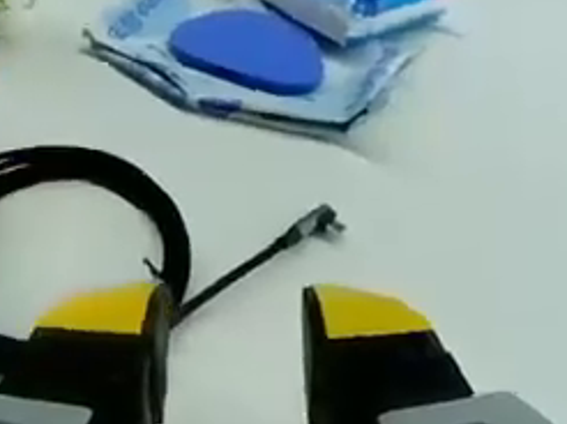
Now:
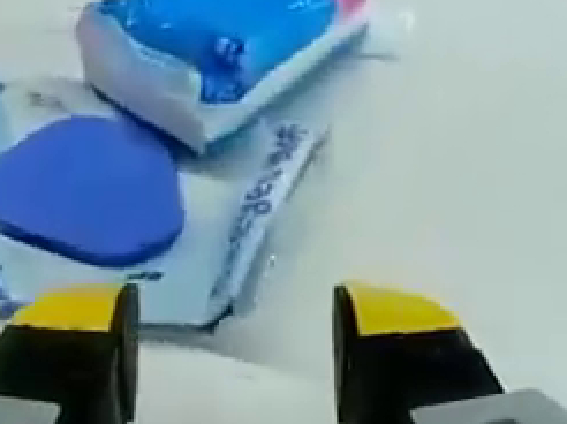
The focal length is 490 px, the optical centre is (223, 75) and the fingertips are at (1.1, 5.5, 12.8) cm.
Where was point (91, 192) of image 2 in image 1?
[261, 51]
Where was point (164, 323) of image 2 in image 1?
[313, 121]
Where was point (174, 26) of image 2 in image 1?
out of view
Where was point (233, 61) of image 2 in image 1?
out of view
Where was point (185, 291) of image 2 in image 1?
[327, 108]
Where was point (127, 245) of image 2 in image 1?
[285, 82]
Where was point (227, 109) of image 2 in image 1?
[365, 20]
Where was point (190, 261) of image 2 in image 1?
[329, 96]
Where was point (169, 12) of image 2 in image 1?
out of view
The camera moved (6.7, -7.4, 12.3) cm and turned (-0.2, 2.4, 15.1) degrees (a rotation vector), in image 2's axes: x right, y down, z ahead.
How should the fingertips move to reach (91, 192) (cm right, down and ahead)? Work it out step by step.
In image 1: (261, 51)
Lens distortion: small
Without the rotation = (261, 51) rotated by (0.2, -2.4, -15.1) degrees = (233, 43)
Parallax in y = 43 − 192 = -149 px
Pixels from centre = 43 − 75 = -32 px
Depth = (focal length × move down − pixels from centre × move ahead) / parallax = (490 × (-7.4) − (-32) × 12.3) / (-149) = (-3626 − (-393.6)) / (-149) = -3232.4 / (-149) = 21.7 cm
Right of the camera ≈ -6.2 cm
Down from the camera ≈ 5.4 cm
Offset = (right, down, depth) − fingertips = (-6.2, 5.4, 21.7) − (1.1, 5.5, 12.8) = (-7.3, -0.1, 8.9) cm
Would closing now pinch that exact spot? no
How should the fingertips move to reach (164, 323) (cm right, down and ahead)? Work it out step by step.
In image 1: (313, 121)
Lens distortion: too large to triangulate
Depth ≈ 15.3 cm
Right of the camera ≈ -2.0 cm
Down from the camera ≈ 8.6 cm
Offset = (right, down, depth) − fingertips = (-2.0, 8.6, 15.3) − (1.1, 5.5, 12.8) = (-3.1, 3.1, 2.5) cm
Would closing now pinch that exact spot? no
